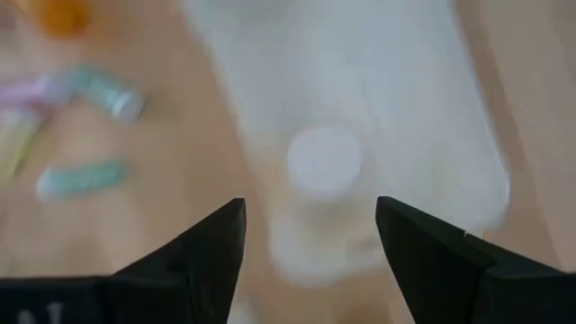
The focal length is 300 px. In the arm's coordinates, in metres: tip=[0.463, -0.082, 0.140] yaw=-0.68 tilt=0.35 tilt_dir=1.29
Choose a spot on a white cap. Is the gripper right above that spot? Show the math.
White cap: pixel (325, 152)
Where the gripper would land: (323, 176)
Error right in the image ≈ 0.002 m
Error up in the image ≈ 0.020 m
Image right, in the arm's axes = (cos(yaw), sin(yaw)) = (cos(-0.68), sin(-0.68)) = (0.778, -0.629)
Image up, in the arm's axes = (-sin(yaw), cos(yaw)) = (0.629, 0.778)
Move = error right · image right + error up · image up = 0.002 · (0.778, -0.629) + 0.020 · (0.629, 0.778) = (0.014, 0.014) m
Target = tip + move = (0.463, -0.082) + (0.014, 0.014) = (0.477, -0.068) m
Distance to move = √(0.014² + 0.014²) = 0.01980 m
Lined up (within 0.02 m)? 0.01980 < 0.02, so yes
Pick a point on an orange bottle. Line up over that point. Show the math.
Orange bottle: pixel (60, 16)
Where the gripper would land: (323, 176)
Error right in the image ≈ -0.223 m
Error up in the image ≈ 0.136 m
Image right, in the arm's axes = (cos(yaw), sin(yaw)) = (cos(-0.68), sin(-0.68)) = (0.778, -0.629)
Image up, in the arm's axes = (-sin(yaw), cos(yaw)) = (0.629, 0.778)
Move = error right · image right + error up · image up = -0.223 · (0.778, -0.629) + 0.136 · (0.629, 0.778) = (-0.088, 0.246) m
Target = tip + move = (0.463, -0.082) + (-0.088, 0.246) = (0.375, 0.164) m
Distance to move = √((-0.088)² + 0.246²) = 0.261 m
Lined up before moving (within 0.02 m)? 0.261 ≥ 0.02, so no
